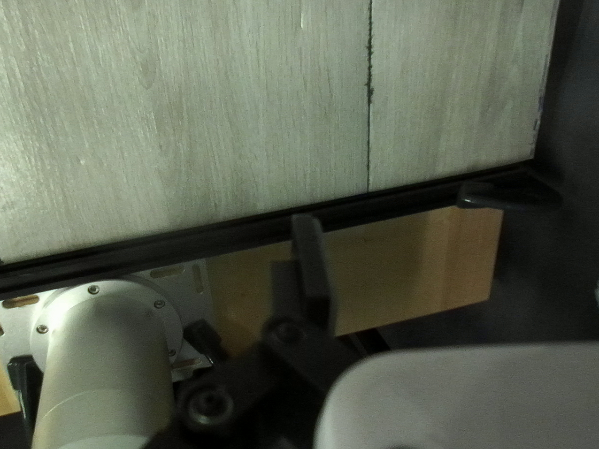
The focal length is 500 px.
Okay, the spot at pixel (69, 114) versus the spot at pixel (171, 274): which one's closer to the camera?
A: the spot at pixel (171, 274) B: the spot at pixel (69, 114)
-> B
Depth check: which is nearer the camera, the spot at pixel (121, 144) or the spot at pixel (308, 238)?
A: the spot at pixel (121, 144) B: the spot at pixel (308, 238)
-> B
Length of the straight line joining the spot at pixel (121, 144) and the spot at pixel (103, 119)?
A: 0.8 inches B: 0.2 inches C: 0.4 inches D: 1.8 inches
-> A
Distance of the spot at pixel (103, 119) from the lens?
A: 20.2 inches B: 13.6 inches
-> B
What is the depth value of the spot at pixel (130, 312)?
A: 24.1 inches B: 15.0 inches
-> B
Guess how far the spot at pixel (1, 277) is from the lens.
A: 77.9 inches B: 44.4 inches C: 14.4 inches D: 25.2 inches
-> C
